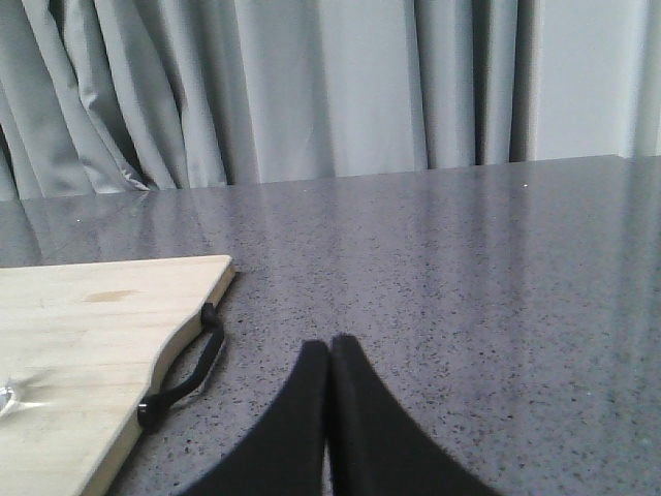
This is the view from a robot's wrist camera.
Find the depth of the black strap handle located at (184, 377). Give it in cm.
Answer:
29.8 cm, roughly.
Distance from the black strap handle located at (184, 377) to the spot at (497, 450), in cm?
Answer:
17.6 cm
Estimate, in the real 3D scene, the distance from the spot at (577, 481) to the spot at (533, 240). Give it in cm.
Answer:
27.0 cm
